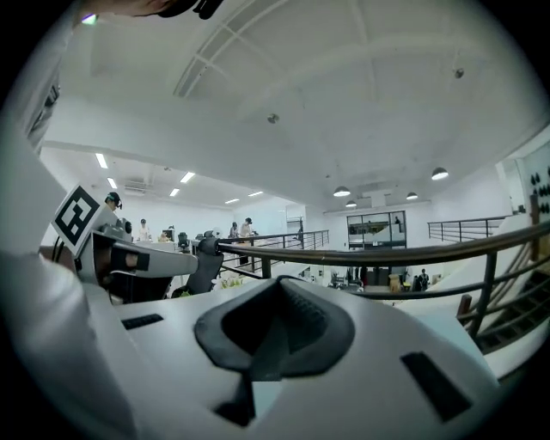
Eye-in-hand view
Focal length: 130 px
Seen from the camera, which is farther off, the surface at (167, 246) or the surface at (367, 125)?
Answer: the surface at (367, 125)
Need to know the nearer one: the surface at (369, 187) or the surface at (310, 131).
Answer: the surface at (310, 131)
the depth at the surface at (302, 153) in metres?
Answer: about 3.56 m
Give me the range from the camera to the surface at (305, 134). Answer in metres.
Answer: about 2.90 m
